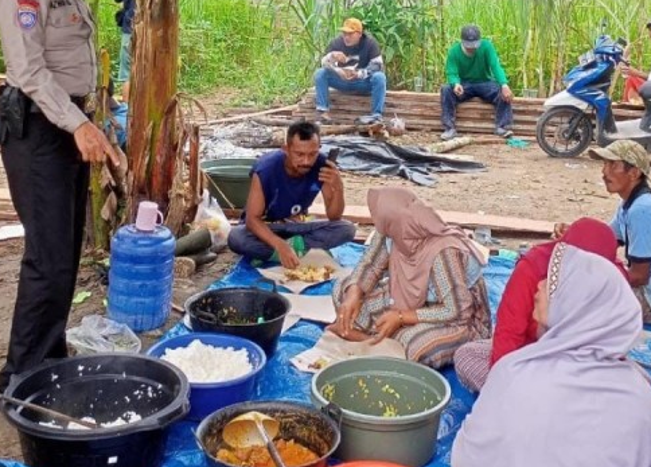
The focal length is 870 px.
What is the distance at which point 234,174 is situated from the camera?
6.45 m

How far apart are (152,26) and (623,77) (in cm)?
710

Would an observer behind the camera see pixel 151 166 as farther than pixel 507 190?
No

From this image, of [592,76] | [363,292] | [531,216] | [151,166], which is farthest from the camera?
[592,76]

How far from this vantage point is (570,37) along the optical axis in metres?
10.7

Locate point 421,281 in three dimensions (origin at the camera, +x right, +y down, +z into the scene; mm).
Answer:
(438, 220, 3972)

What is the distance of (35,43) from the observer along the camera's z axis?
11.6ft

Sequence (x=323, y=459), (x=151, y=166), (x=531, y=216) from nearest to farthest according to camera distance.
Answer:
(x=323, y=459) → (x=151, y=166) → (x=531, y=216)

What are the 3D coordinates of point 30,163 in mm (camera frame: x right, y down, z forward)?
(-1215, -288, 3575)

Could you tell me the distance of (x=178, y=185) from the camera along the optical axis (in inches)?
212

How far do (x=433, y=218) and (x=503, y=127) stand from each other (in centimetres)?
658

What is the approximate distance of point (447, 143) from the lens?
380 inches

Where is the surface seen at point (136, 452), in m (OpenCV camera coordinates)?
(-0.63, 0.73, 2.89)

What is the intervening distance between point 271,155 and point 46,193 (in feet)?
6.23

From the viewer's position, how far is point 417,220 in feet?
12.8

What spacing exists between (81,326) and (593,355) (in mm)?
2573

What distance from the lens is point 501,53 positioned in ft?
37.0

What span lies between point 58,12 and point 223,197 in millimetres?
2765

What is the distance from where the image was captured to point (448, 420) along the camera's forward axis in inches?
137

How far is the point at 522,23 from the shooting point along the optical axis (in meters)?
10.6

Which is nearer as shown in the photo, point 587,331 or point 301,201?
point 587,331

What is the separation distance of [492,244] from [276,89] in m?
6.87
